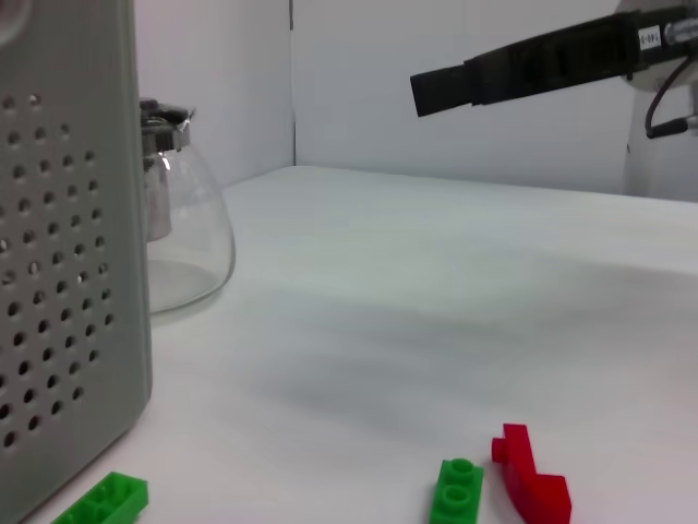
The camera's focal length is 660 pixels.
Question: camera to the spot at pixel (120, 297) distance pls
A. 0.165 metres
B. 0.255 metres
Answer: B

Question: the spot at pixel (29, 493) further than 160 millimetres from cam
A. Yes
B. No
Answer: A

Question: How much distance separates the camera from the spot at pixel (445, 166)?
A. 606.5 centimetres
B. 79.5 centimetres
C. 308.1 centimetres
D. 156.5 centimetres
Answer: B

